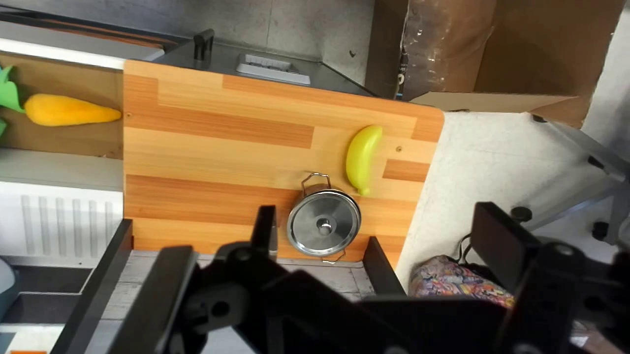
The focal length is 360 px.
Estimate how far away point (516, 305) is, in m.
0.084
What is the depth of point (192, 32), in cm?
92.3
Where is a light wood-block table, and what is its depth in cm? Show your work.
Position in the image: (216, 162)
Opposite edges: (123, 152), (419, 197)
Apparent size = sqrt((419 - 123)^2 + (197 - 152)^2) = 299 px
Physical size: about 40.1 cm
Distance = focal length * physical size / apparent size = 360 * 40.1 / 299 = 48.3 cm
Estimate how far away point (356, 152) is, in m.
0.456
